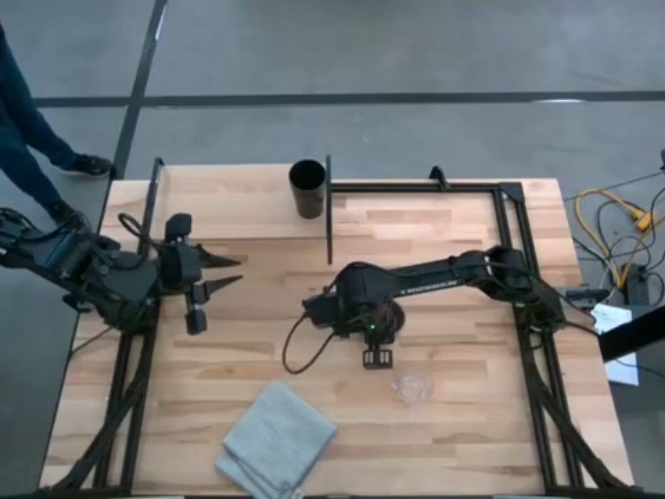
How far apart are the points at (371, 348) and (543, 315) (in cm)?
35.9
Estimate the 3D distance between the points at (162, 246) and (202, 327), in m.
0.132
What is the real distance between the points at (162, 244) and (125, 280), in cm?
8.7
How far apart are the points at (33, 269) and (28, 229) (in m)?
0.174
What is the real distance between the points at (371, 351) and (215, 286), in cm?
32.3
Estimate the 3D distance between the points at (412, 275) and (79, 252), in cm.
48.2
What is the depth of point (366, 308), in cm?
70.3
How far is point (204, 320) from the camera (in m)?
0.649
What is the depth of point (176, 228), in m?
0.677
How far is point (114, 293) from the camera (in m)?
0.542
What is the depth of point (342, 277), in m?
0.727
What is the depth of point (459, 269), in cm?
68.0
